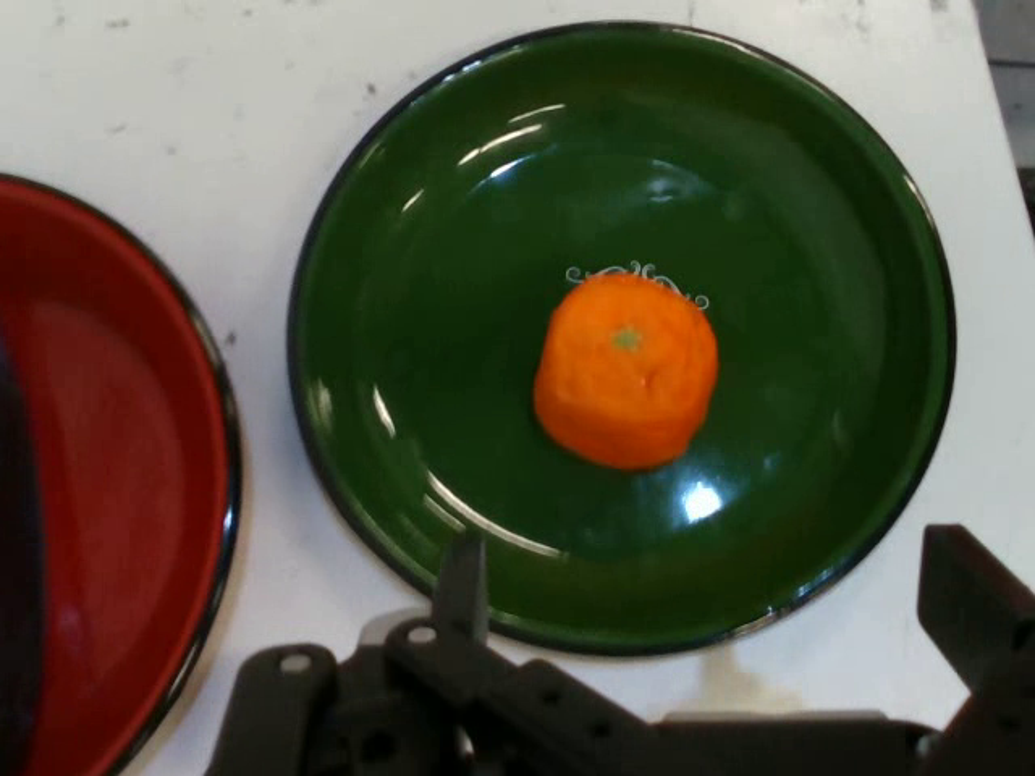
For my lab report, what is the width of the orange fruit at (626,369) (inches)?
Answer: 2.3in.
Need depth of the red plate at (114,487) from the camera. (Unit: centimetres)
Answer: 35.9cm.
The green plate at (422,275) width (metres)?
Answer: 0.224m.
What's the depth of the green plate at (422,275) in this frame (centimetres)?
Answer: 37.4cm.
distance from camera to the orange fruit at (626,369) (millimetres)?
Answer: 311mm.
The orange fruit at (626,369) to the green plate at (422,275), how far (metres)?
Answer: 0.102m.
